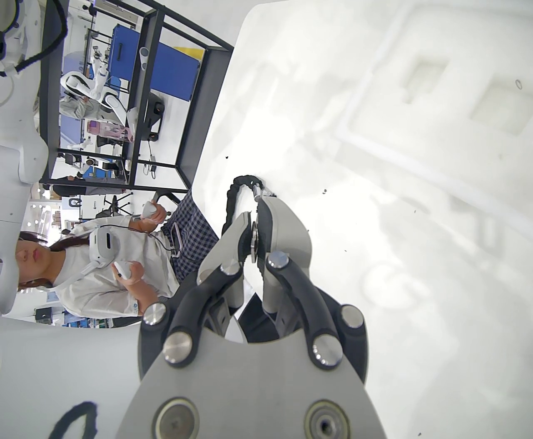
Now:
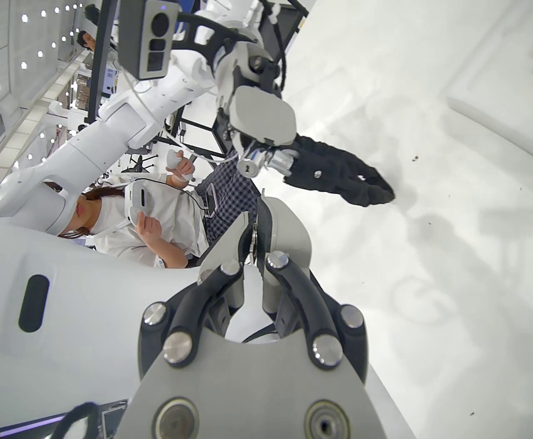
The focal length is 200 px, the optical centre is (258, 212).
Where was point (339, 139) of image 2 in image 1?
[269, 175]
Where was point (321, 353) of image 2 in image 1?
on the gripper
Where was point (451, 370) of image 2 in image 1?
[394, 393]
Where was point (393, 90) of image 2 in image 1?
[303, 127]
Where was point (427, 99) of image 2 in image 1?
[329, 133]
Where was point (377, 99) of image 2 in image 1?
[292, 136]
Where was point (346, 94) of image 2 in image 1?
[268, 133]
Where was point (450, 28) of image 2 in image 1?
[341, 64]
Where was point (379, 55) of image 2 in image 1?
[289, 96]
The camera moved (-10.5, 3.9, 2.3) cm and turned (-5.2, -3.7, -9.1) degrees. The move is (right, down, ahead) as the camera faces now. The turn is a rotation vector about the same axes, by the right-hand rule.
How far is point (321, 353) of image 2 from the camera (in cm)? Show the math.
Match in image 1: it moves with the camera, so can't triangulate
Estimated depth ≈ 5.4 cm
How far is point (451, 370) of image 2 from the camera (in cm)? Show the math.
Match in image 1: (394, 393)
Lens distortion: too large to triangulate
Estimated depth ≈ 24.6 cm
